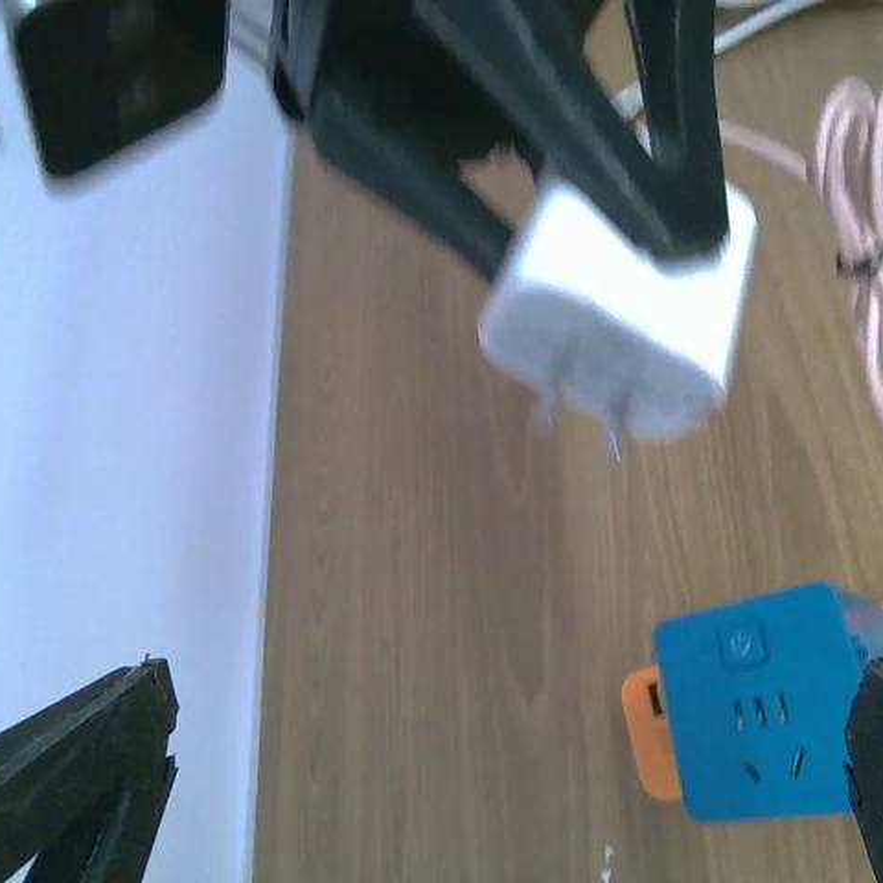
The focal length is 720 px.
1. Suppose the robot wants the plug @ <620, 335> to leave its view as fast as possible. Should it rotate the camera left or right?
left
2. If the blue plastic socket cube @ <758, 676> were nudged slightly to the right in the image, would the gap between it and the plug in the photo shrink?
no
3. In a depth map coloured red for near and blue for far, would the plug be redder than the blue plastic socket cube @ <758, 676>?
yes
